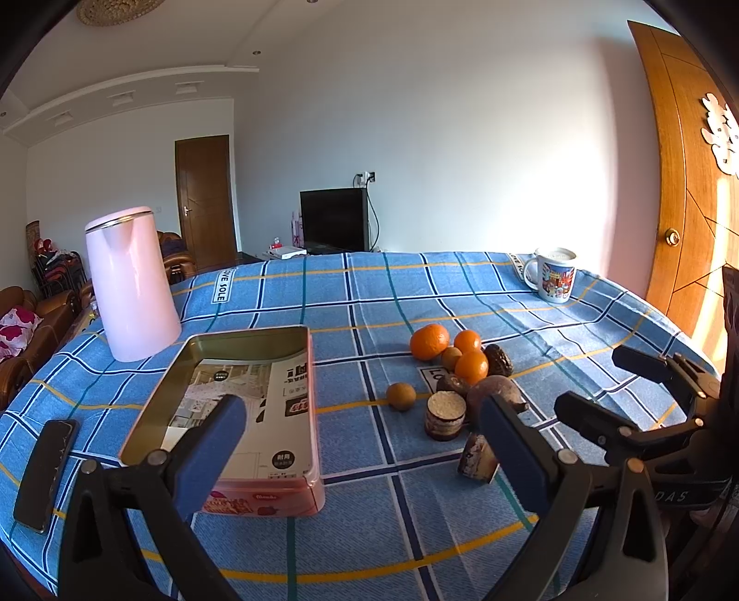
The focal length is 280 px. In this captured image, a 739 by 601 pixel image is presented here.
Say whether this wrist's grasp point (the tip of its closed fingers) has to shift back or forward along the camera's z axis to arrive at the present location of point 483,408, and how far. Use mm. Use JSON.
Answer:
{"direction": "back", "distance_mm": 27}

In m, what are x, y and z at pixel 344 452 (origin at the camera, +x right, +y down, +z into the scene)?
(-0.014, 0.109, 0.208)

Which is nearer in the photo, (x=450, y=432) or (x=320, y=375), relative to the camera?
(x=450, y=432)

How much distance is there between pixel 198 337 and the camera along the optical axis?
0.297 metres

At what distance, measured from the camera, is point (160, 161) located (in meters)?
2.838

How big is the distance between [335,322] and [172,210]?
166.66 inches

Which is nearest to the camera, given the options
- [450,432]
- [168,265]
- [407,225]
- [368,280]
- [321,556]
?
[321,556]

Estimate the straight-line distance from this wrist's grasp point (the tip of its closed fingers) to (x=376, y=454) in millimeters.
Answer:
106

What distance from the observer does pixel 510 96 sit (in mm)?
884

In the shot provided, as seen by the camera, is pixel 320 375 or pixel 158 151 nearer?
pixel 320 375

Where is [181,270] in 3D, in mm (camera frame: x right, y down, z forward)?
(-2084, -534, 2760)

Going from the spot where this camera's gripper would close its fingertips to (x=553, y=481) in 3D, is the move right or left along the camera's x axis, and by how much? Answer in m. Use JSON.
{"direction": "right", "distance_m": 0.052}

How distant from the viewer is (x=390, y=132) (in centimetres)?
148.1

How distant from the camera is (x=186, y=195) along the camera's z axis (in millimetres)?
3349

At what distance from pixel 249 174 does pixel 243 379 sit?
383.5 centimetres

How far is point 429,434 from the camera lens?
219 mm

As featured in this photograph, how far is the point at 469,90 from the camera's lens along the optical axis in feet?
3.328

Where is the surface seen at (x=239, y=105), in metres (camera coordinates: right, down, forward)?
(-1.826, -3.160, 3.056)

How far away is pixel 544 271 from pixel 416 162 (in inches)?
49.29

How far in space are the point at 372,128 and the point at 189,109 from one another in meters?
3.440

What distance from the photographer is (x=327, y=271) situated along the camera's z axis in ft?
1.682

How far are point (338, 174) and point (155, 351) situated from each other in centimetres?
199.0

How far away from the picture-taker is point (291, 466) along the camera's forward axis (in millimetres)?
191

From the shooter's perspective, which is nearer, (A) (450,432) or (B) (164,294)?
(A) (450,432)

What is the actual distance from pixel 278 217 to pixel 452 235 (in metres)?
2.160

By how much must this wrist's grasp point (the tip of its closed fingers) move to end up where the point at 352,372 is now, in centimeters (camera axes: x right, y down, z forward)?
(-1.0, 2.7, 17.6)

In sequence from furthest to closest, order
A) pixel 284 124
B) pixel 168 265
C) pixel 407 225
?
pixel 168 265 → pixel 284 124 → pixel 407 225
